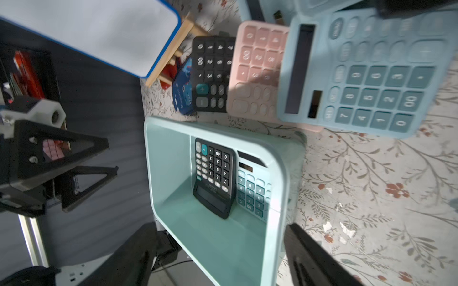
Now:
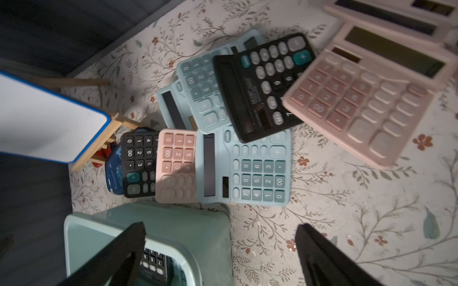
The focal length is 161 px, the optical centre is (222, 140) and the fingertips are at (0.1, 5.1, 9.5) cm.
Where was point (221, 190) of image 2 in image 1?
[308, 108]
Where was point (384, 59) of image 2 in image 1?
out of view
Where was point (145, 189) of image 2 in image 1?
[213, 103]
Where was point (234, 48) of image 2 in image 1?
out of view
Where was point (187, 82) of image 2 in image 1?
out of view
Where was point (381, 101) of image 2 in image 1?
out of view
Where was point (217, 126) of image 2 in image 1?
[329, 5]
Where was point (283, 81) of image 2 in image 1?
out of view
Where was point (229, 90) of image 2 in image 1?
out of view
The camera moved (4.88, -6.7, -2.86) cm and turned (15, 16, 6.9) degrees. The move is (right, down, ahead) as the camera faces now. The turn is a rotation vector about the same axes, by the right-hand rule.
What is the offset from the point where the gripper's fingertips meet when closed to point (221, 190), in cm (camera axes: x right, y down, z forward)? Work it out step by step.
Same point in image 1: (308, 108)
Lens distortion: small, but non-square pixels can throw off triangulation
Estimated depth ≈ 26.6 cm
Right of the camera ≈ 0.0 cm
Down from the camera ≈ 7.8 cm
Offset = (right, down, depth) - fingertips = (0.0, 7.8, 26.6) - (0.1, 5.1, 9.5) = (-0.1, 2.7, 17.1) cm
Between the fingers? no
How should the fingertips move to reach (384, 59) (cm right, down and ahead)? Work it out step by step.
Same point in image 1: out of view, so can't triangulate
Estimated depth ≈ 19.2 cm
Right of the camera ≈ 19.5 cm
Down from the camera ≈ -9.0 cm
Offset = (right, down, depth) - fingertips = (19.5, -9.0, 19.2) - (0.1, 5.1, 9.5) = (19.4, -14.1, 9.7) cm
Between the fingers? no
